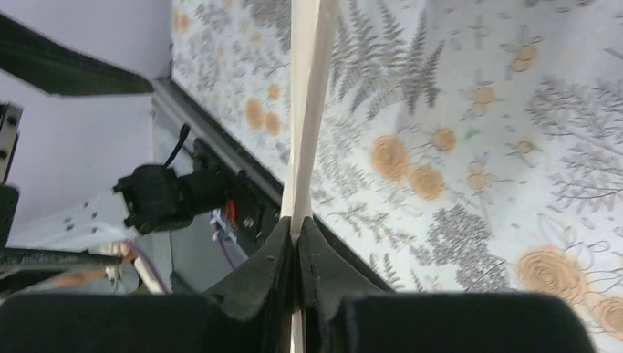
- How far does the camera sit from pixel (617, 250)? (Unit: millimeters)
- 230 mm
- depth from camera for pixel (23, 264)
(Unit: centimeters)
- 16.3 cm
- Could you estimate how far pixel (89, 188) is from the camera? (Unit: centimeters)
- 80.3 cm
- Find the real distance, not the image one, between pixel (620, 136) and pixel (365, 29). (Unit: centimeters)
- 19.7 cm
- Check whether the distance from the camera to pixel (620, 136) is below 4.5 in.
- no
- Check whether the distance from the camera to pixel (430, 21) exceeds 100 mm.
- yes
